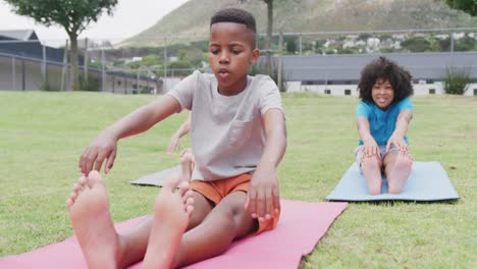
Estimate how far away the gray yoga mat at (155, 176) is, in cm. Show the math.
Edges: (131, 183), (180, 168)
Real size ≈ 38.3 cm
Size in the image = √((180 - 131)² + (183 - 168)²) = 51 px
Focal length ≈ 570 px
Distance = focal length · real size / size in the image = 570 · 38.3 / 51 = 428.1 cm
